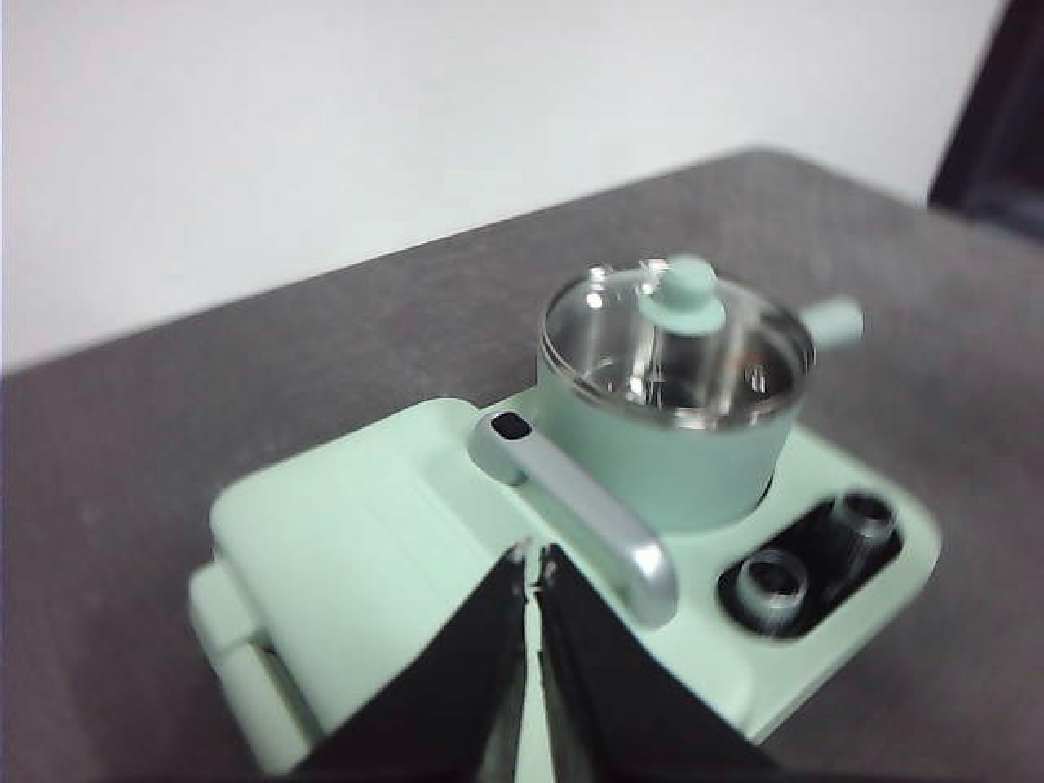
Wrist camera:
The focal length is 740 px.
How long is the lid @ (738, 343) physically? approx. 0.153 metres
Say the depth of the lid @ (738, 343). approx. 0.474 metres
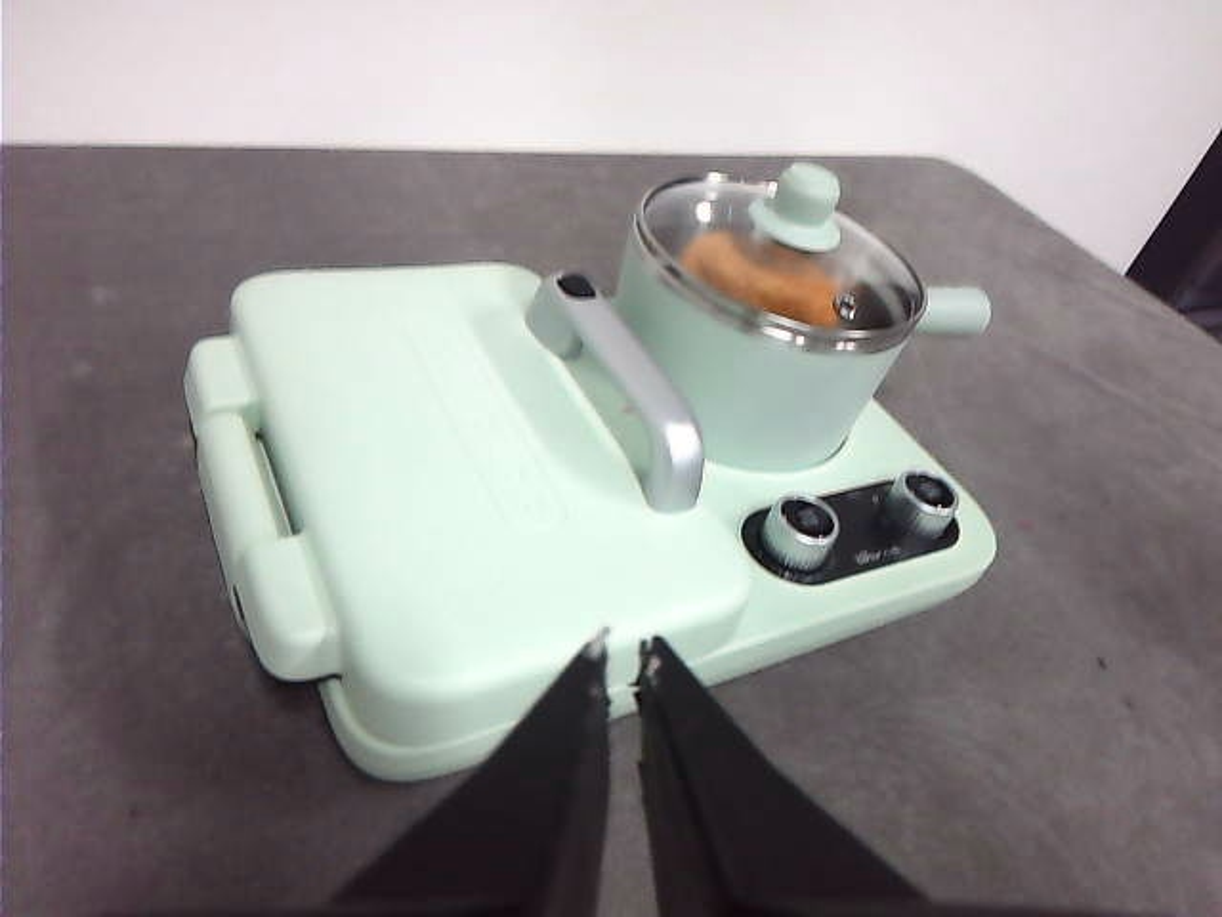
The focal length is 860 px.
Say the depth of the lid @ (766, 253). approx. 0.441 metres
